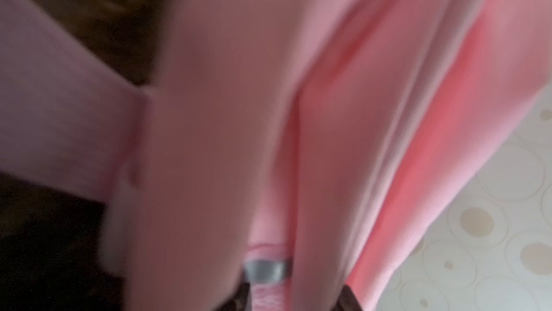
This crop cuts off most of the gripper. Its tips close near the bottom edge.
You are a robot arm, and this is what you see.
How far off is the grey strip seen at (261,270) from whoever took this picture, in m? Leave out the unit. -> 0.093
For the grey strip seen at (261,270), what's the left/right correction for the gripper, in m? -> 0.009 left
